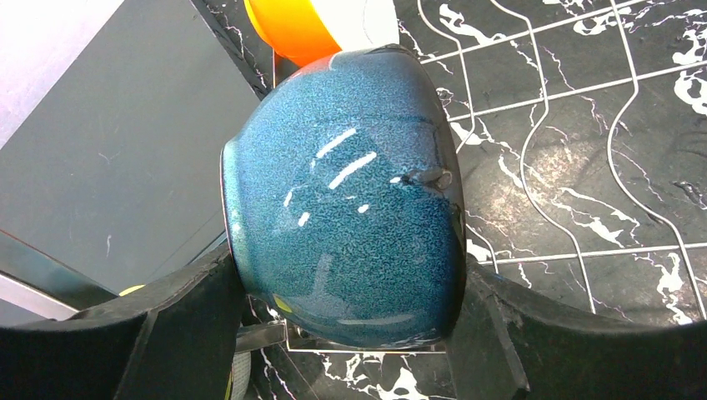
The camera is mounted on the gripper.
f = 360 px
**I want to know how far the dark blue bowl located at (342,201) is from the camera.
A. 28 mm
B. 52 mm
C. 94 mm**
C

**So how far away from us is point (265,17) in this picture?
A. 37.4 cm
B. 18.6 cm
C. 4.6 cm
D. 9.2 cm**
B

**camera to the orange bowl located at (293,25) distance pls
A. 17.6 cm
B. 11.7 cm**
A

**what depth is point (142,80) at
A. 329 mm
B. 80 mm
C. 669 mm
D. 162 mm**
A

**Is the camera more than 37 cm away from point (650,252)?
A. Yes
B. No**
B

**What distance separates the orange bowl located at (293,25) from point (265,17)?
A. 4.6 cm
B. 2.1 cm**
B

